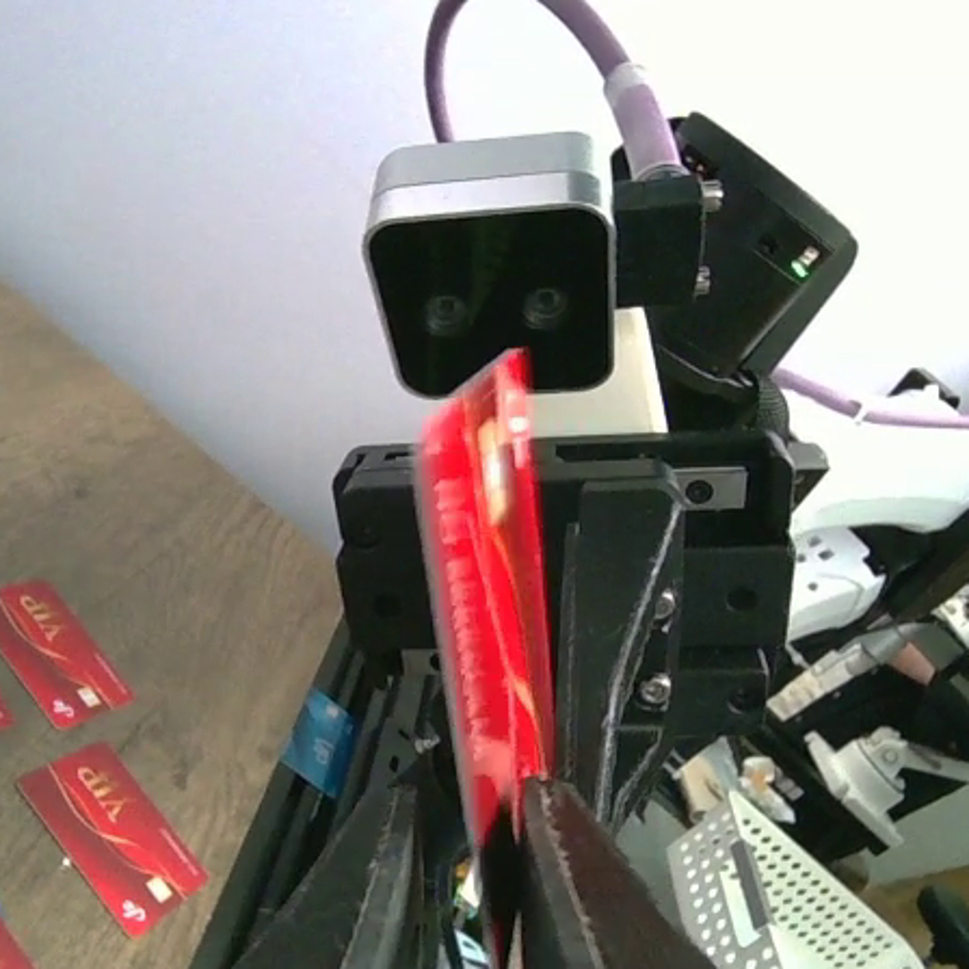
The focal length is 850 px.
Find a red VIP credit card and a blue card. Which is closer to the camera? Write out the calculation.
Red VIP credit card: at (83, 794), depth ≈ 38.3 cm
Blue card: at (319, 747), depth ≈ 55.3 cm
Depths: 38.3 < 55.3
Closer to the camera: red VIP credit card
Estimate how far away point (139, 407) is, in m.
0.674
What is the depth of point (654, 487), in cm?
16.8
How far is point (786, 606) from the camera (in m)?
0.194
